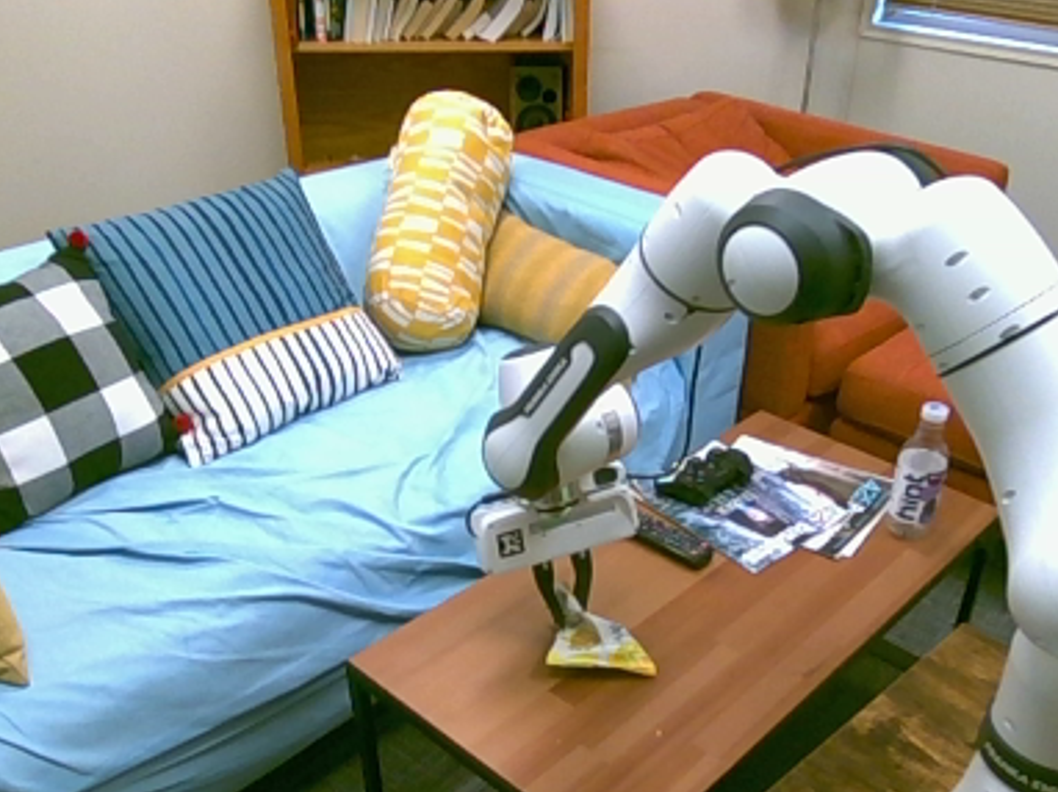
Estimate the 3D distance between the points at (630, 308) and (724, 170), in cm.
14.8
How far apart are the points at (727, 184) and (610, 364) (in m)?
0.191
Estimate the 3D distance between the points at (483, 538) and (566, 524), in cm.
10.3
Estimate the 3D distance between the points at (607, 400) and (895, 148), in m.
0.391
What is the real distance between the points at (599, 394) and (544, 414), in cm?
6.5
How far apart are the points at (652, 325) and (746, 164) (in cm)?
16.0
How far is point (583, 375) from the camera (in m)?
1.026
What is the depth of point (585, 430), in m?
1.136
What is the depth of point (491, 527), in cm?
126.9
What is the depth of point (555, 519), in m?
1.298
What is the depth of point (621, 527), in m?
1.331
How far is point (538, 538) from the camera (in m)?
1.296
